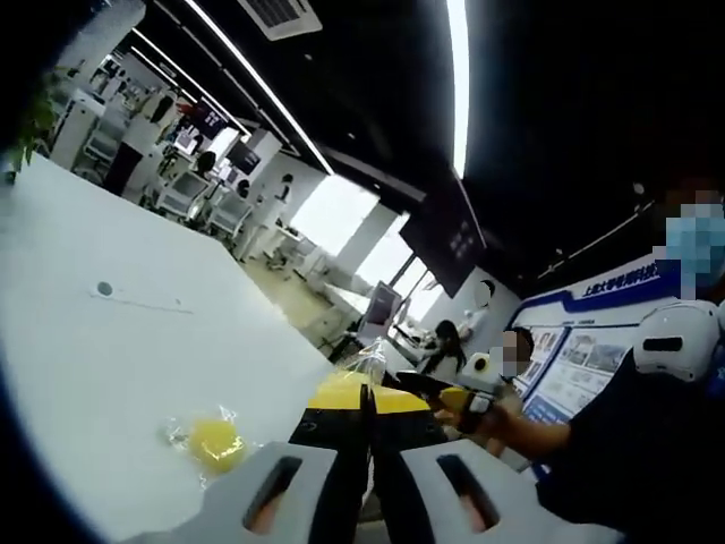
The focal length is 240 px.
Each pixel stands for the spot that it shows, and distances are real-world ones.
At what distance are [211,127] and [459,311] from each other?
17.092ft

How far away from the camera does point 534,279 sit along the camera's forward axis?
350.9 cm

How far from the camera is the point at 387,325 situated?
1.159m

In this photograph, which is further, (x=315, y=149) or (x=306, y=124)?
(x=315, y=149)

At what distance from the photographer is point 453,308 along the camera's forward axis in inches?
177.97

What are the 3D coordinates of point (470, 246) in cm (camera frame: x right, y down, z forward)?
(49.9, -12.4, 107.6)

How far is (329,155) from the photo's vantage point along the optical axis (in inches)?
188.21

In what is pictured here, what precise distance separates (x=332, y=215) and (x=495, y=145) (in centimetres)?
409.7

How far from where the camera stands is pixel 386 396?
0.285ft

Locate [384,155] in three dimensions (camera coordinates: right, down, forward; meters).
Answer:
(0.299, -1.984, 3.750)

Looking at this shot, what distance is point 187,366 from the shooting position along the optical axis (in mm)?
325

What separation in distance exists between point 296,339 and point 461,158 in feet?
7.170

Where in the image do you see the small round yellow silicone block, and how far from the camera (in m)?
[215, 442], 0.210 m

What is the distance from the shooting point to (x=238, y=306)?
689 millimetres

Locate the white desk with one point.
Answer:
[103, 374]

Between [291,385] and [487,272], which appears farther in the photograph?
[487,272]

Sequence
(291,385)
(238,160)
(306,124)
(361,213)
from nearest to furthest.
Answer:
(291,385), (238,160), (306,124), (361,213)

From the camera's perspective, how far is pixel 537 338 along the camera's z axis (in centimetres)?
241.3

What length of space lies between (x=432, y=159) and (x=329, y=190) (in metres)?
3.216
